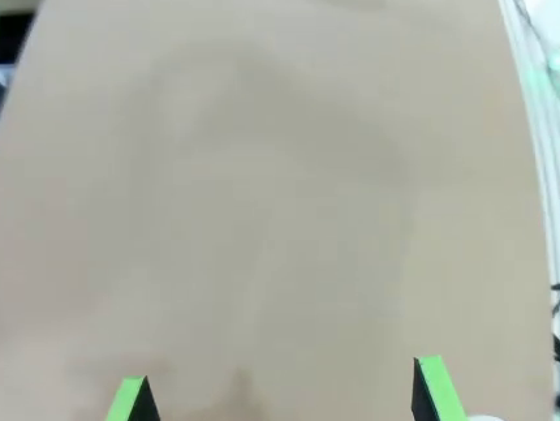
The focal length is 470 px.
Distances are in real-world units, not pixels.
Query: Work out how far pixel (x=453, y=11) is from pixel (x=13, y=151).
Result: about 22.0 inches
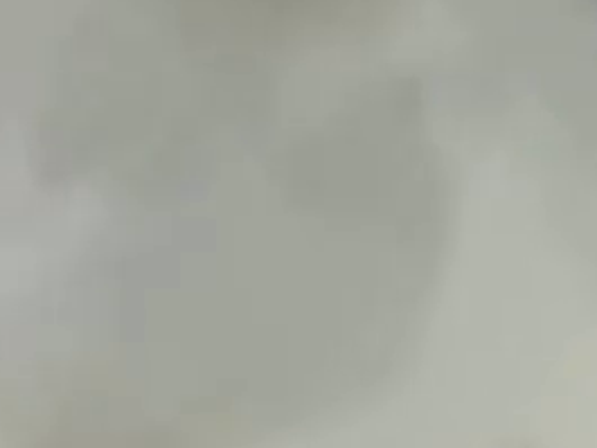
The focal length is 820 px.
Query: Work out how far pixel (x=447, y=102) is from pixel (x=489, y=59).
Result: about 1.0 inches
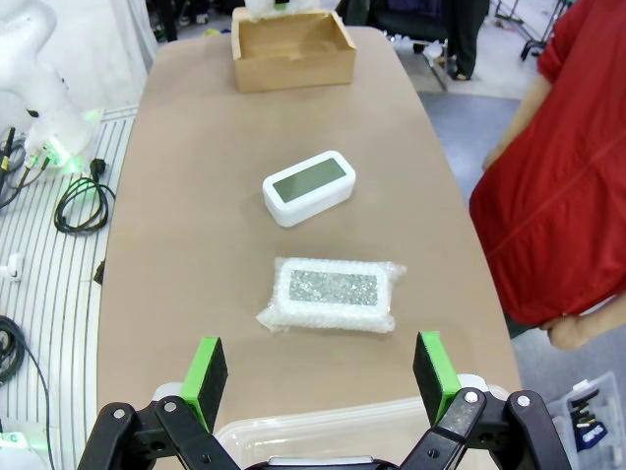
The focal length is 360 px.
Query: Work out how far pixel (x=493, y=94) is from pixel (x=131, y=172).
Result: about 96.8 inches
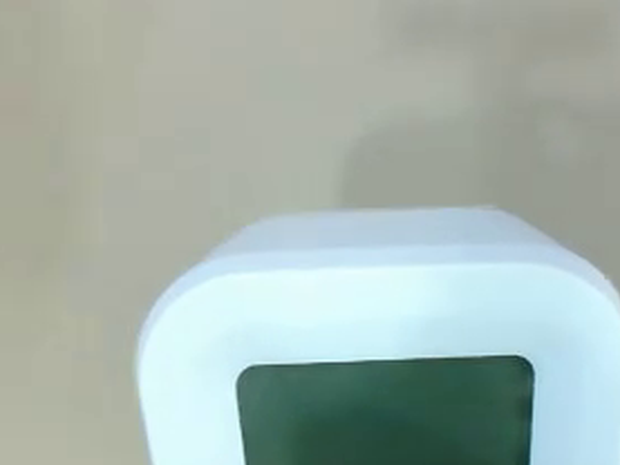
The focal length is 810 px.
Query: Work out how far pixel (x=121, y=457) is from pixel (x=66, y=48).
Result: about 6.8 inches
